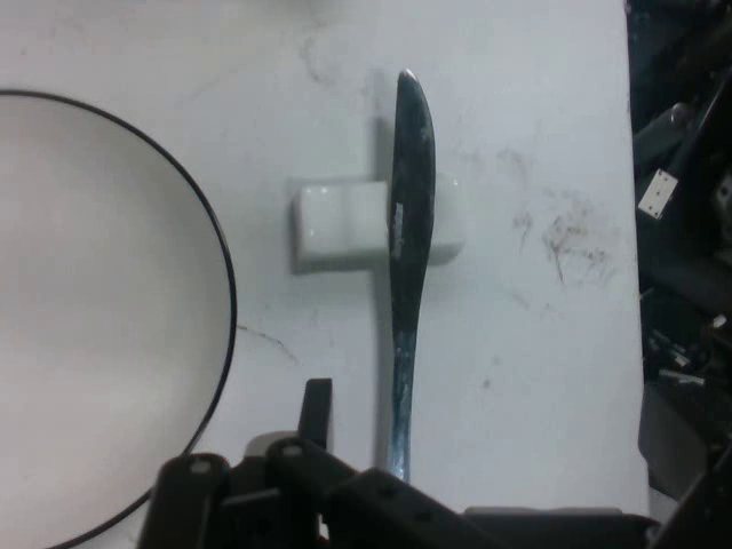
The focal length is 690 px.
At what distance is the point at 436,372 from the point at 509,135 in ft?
0.38

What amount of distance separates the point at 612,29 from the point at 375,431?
0.22 meters

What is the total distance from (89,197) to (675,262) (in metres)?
0.55

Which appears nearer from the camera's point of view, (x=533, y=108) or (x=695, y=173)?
(x=533, y=108)

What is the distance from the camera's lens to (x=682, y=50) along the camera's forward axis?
27.46 inches

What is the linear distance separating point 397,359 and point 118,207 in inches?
5.32

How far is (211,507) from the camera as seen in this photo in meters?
0.11

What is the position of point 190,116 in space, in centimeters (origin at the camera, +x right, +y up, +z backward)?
(-7.8, 7.0, -30.9)

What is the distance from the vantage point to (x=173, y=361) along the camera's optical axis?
0.945 feet

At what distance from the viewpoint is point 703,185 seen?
0.64 meters

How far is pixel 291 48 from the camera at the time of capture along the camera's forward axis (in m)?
0.32

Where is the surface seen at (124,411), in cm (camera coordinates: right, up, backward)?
(-9.9, -5.6, -28.3)

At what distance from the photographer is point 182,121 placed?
30.8 centimetres

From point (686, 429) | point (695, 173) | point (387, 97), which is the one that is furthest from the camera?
point (695, 173)

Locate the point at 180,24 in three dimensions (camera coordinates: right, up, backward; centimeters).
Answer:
(-8.4, 11.3, -31.5)

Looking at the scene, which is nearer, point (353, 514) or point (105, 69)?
point (353, 514)

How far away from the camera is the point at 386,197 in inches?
11.64

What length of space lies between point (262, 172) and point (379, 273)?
6.9 centimetres

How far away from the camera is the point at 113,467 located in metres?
0.28

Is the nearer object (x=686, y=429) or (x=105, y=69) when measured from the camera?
(x=686, y=429)

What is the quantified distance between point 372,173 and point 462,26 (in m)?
0.08

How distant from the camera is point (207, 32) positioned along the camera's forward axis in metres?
0.32

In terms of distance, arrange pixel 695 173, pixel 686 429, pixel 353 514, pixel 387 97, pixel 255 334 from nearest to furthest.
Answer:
pixel 353 514 < pixel 686 429 < pixel 255 334 < pixel 387 97 < pixel 695 173
